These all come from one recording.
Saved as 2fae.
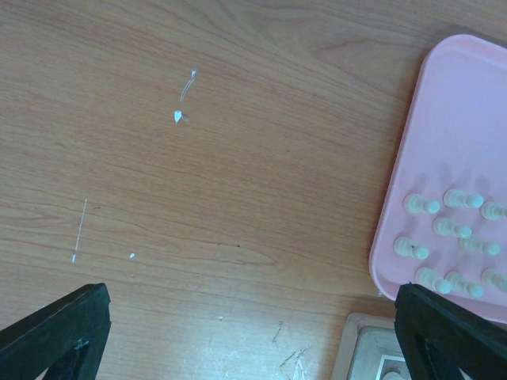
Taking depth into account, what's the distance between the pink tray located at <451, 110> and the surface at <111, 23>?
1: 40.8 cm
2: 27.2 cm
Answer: 2
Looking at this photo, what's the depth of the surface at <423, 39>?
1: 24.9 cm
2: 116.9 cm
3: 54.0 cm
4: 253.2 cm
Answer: 1
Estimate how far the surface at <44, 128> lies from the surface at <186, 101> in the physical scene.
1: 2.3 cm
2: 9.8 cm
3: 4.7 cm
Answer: 2
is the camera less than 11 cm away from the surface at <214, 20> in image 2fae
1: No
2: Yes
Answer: 1
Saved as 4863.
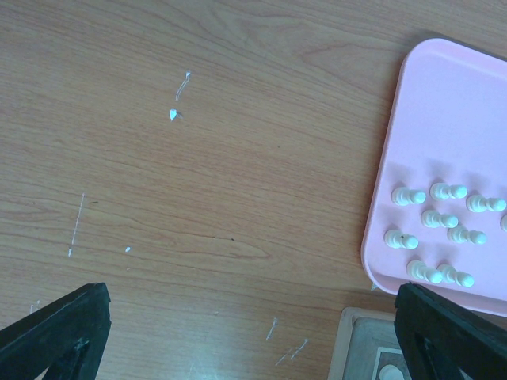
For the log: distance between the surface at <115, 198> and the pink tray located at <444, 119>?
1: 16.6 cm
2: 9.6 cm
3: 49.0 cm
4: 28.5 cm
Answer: 4
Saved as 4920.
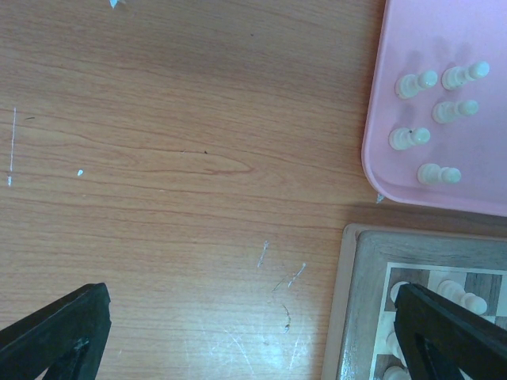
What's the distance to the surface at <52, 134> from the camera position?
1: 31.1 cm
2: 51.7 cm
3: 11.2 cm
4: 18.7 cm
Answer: 4
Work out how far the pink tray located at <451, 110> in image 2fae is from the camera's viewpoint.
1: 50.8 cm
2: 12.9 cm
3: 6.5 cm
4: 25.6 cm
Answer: 4
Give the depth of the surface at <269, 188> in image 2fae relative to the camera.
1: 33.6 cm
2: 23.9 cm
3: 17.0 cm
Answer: 2
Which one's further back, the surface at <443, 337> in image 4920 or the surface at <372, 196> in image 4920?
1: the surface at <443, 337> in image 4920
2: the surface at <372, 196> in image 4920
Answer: 2
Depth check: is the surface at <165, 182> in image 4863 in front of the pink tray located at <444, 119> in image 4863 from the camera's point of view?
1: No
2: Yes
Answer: 2
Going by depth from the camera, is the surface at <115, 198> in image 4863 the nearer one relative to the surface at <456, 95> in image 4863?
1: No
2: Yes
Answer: 2
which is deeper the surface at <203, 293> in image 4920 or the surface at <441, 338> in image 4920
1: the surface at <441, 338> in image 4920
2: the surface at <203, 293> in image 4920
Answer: 2
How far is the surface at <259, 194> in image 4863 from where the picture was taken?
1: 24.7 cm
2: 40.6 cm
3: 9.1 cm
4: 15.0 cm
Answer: 1
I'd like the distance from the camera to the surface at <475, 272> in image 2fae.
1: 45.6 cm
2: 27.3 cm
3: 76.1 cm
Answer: 2
